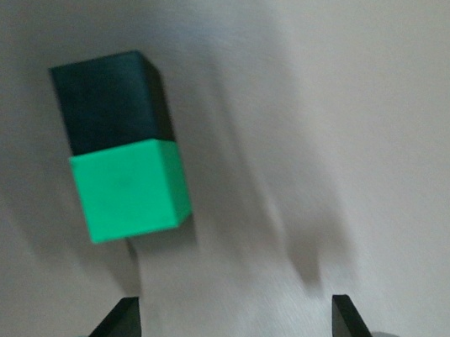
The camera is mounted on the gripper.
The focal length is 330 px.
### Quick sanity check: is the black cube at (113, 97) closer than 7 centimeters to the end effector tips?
No.

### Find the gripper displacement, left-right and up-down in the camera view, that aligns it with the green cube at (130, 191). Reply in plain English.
Needs 3.8 centimeters to the left and 6.1 centimeters up to point at the green cube at (130, 191).

